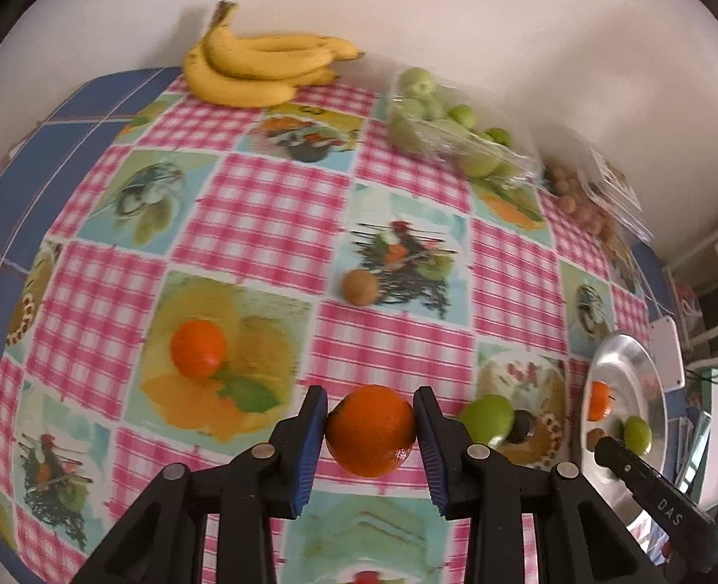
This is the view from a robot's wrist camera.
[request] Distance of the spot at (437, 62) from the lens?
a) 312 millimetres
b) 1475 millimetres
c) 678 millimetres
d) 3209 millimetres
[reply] a
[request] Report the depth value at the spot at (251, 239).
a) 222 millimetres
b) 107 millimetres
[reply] a
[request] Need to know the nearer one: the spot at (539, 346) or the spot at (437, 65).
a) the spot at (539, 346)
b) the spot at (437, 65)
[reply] a
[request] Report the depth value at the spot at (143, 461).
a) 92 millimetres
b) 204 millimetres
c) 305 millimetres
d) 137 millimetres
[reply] d
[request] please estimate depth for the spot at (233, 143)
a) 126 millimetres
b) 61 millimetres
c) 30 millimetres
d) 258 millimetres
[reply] d
